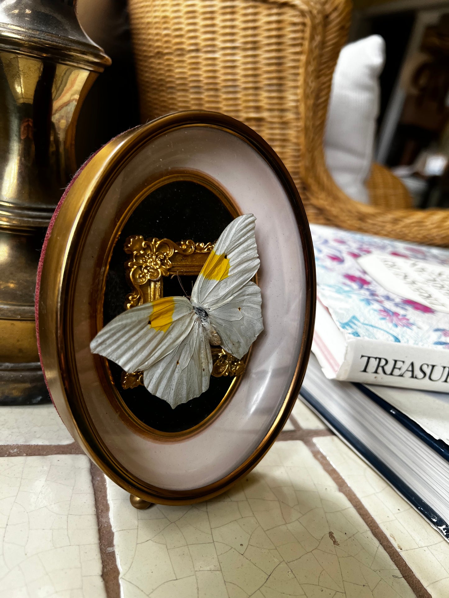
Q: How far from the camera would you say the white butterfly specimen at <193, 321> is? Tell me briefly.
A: Estimated at 9.3 in.
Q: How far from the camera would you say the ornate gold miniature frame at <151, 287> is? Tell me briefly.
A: Estimated at 9.2 in.
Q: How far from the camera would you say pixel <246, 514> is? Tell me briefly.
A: Estimated at 10.3 in.
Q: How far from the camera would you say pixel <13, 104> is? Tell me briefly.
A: Estimated at 10.4 in.
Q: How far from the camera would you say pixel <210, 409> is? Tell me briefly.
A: Estimated at 10.2 in.
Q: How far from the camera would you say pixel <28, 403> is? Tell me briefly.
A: Estimated at 11.6 in.
